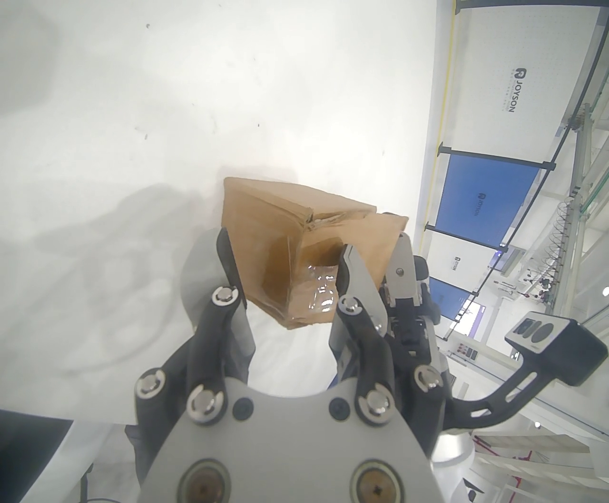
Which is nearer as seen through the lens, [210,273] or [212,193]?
[210,273]

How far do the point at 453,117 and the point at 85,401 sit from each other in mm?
3407

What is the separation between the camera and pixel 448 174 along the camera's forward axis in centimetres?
287.3

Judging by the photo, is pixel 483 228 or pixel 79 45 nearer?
pixel 79 45

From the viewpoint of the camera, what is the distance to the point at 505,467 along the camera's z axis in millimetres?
4391

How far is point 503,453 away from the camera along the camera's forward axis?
459.8 cm

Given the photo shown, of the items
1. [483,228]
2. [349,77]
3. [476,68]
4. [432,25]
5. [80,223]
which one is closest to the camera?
[80,223]

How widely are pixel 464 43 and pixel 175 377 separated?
3.23 m

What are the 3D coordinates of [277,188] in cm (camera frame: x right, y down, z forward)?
(-1.2, -4.2, 15.5)

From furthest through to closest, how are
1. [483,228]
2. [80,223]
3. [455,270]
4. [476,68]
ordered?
[455,270] → [483,228] → [476,68] → [80,223]

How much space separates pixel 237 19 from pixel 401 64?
0.839 feet

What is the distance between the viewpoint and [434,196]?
318.5 cm

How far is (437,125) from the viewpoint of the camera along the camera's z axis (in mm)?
2448

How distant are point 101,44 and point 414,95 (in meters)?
0.40

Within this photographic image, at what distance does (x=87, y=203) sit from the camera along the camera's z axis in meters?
0.11

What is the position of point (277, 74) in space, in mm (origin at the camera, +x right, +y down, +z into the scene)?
(-13, -129, 162)

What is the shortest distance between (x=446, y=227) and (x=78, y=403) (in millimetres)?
4071

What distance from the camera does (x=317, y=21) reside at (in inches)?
6.68

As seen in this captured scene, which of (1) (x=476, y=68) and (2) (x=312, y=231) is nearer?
(2) (x=312, y=231)

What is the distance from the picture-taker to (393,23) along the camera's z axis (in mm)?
240

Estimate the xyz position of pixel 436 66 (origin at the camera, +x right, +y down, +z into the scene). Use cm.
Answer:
(124.2, -162.9, 189.4)

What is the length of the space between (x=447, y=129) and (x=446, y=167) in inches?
18.58

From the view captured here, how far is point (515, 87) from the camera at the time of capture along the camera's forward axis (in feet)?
6.30
